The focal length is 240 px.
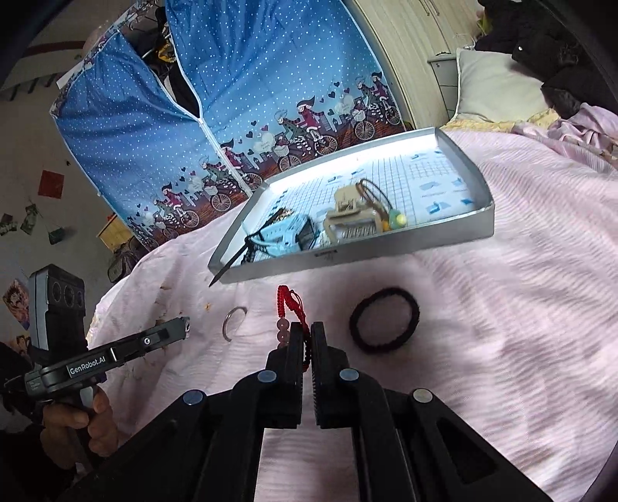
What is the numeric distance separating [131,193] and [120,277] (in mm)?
537

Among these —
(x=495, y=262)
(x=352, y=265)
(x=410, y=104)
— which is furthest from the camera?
(x=410, y=104)

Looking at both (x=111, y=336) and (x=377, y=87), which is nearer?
(x=111, y=336)

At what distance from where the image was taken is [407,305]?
172 millimetres

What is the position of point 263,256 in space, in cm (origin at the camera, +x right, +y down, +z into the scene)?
(-5.0, -1.4, 28.1)

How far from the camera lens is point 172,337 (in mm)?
171

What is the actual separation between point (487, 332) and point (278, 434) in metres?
0.163

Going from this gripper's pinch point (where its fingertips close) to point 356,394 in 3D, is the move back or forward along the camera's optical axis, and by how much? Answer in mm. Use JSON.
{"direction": "back", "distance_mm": 59}

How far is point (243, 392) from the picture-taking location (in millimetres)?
70

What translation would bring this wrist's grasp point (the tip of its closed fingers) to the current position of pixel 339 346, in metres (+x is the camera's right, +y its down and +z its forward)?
(0.026, 0.025, 0.049)

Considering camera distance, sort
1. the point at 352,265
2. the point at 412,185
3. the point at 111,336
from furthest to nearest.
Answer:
1. the point at 111,336
2. the point at 412,185
3. the point at 352,265

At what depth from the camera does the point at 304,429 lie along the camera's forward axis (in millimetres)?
137

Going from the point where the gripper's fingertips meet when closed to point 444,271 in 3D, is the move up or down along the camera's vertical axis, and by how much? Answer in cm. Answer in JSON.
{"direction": "up", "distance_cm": 3.4}

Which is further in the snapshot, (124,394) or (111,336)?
(111,336)

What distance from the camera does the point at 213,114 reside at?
76.7 centimetres

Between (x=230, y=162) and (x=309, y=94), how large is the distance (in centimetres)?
43.8

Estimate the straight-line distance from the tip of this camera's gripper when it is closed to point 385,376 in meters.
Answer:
0.066

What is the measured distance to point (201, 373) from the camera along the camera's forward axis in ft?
0.742

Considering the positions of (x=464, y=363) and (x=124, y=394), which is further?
(x=124, y=394)

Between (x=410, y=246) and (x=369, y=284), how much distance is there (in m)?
0.050

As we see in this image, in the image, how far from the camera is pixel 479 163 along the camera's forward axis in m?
0.217

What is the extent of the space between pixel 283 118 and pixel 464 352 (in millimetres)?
956

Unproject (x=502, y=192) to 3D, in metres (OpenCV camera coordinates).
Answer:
(0.214, -0.083, 0.181)

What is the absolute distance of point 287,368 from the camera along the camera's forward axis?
0.085 meters

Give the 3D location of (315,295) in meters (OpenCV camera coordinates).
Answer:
(0.010, 0.026, 0.227)

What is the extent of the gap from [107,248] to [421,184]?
1976mm

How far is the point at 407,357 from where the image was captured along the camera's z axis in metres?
0.144
